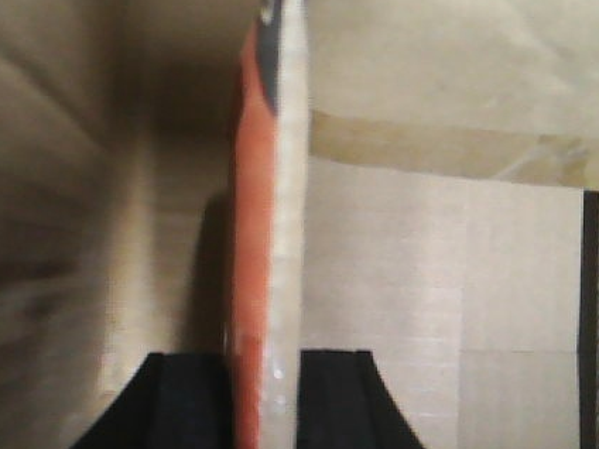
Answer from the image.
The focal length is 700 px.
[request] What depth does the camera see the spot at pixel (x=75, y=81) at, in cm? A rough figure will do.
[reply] That's 16 centimetres.
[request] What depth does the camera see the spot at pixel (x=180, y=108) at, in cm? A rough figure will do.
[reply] That's 27 centimetres.
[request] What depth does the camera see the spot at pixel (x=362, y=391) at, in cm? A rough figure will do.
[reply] That's 9 centimetres.
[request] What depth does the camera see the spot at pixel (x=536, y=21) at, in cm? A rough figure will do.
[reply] That's 11 centimetres.
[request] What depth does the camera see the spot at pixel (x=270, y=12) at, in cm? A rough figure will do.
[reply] That's 9 centimetres.
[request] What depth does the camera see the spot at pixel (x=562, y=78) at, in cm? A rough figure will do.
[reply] That's 13 centimetres.
